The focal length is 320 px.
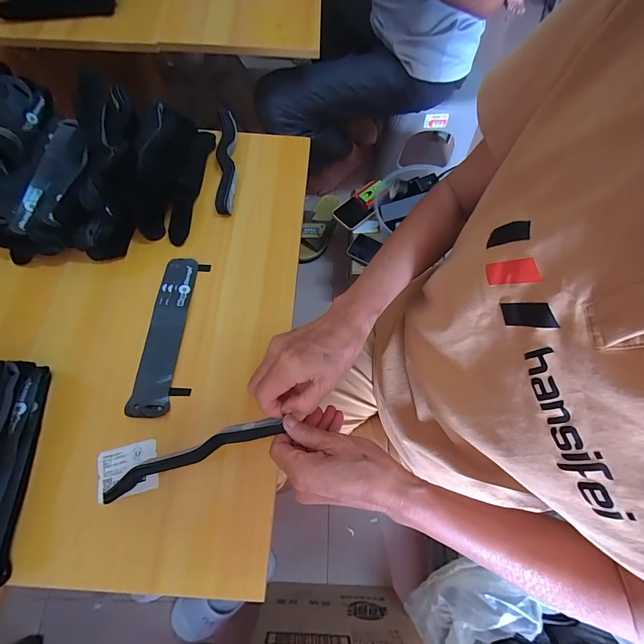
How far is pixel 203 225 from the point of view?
0.446 meters

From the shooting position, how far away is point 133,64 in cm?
79.5

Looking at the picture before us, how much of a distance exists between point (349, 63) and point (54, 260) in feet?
2.298

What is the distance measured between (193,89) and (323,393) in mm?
1028

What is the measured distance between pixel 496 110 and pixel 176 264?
0.377 m

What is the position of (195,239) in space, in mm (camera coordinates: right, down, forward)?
(-172, -112, 435)

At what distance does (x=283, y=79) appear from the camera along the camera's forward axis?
68.9 centimetres

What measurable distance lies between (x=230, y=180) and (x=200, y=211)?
62mm

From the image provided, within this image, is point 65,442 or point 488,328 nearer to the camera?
point 488,328

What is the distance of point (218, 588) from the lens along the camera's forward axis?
29.9 centimetres

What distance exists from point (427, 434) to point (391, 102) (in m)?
0.789

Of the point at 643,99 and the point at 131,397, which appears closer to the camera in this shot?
the point at 643,99

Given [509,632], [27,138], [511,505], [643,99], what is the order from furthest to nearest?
[509,632] > [27,138] > [511,505] > [643,99]

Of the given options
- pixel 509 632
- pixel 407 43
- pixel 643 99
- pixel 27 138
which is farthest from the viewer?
pixel 407 43

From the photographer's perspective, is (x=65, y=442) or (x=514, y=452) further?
(x=65, y=442)

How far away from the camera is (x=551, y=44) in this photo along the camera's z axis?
0.638 ft

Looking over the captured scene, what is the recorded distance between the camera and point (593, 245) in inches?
6.30

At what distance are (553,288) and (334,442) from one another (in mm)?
188

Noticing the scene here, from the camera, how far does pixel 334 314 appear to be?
0.961ft

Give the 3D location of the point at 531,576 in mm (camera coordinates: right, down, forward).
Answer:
(158, 191, 240)

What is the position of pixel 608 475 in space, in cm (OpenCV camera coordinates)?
(15.0, 8.1, 16.8)

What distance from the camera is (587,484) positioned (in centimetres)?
17.6

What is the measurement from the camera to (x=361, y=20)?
1.076m
